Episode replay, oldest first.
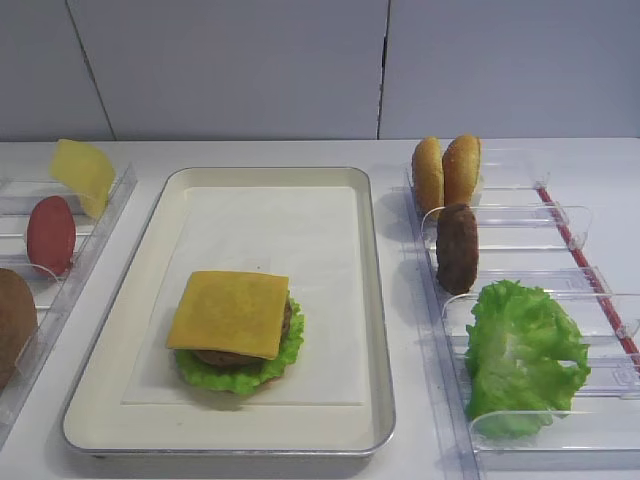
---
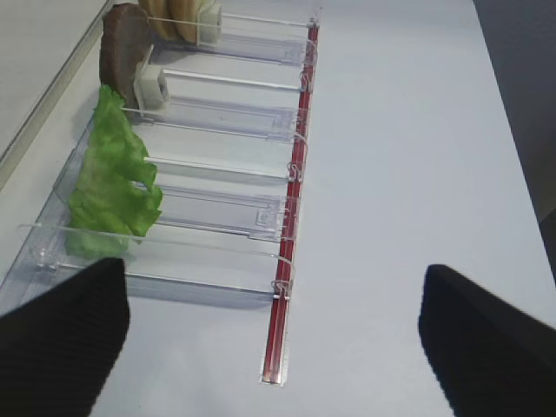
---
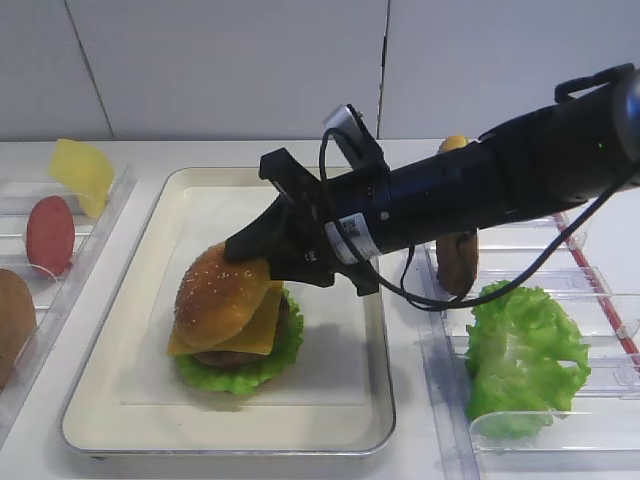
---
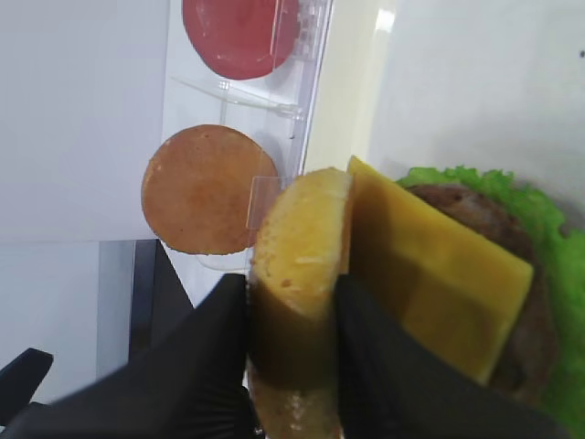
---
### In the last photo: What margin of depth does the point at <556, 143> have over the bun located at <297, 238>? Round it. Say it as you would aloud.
four centimetres

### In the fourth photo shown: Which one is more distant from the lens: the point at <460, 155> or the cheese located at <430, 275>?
the point at <460, 155>

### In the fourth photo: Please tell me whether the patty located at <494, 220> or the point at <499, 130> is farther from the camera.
the point at <499, 130>

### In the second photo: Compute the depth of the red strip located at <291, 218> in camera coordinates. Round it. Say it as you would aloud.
thirty-four centimetres

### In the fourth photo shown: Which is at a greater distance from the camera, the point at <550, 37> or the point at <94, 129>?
the point at <94, 129>

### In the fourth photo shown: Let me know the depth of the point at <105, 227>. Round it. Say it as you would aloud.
seventy-three centimetres

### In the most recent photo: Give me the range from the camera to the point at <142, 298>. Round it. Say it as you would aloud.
eighty-four centimetres

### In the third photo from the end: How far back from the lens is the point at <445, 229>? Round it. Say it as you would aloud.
thirty-four centimetres

